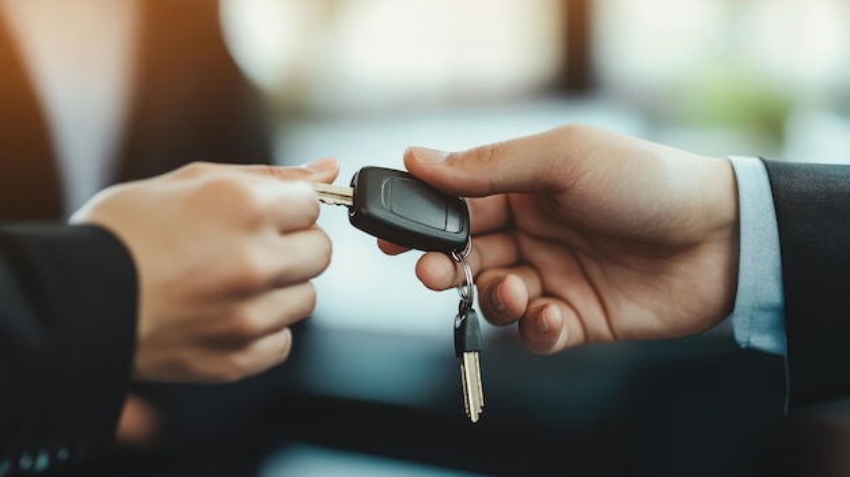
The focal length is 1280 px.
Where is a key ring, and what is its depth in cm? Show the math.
Location: (467, 280)
Edge pixels: (465, 315), (466, 242)
Span in pixels = √((466 − 465)² + (315 − 242)²) = 73 px
Physical span ≈ 3.1 cm
Depth = focal length × physical span / span in pixels = 1280 × 3.1 / 73 = 54.4 cm
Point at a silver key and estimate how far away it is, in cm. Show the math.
Location: (470, 362)
Edge pixels: (465, 310), (474, 421)
Span in pixels = √((474 − 465)² + (421 − 310)²) = 111 px
Physical span ≈ 4.5 cm
Depth = focal length × physical span / span in pixels = 1280 × 4.5 / 111 = 51.9 cm
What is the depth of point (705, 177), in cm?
56.9
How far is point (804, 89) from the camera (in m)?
0.762
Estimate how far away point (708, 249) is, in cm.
58.1
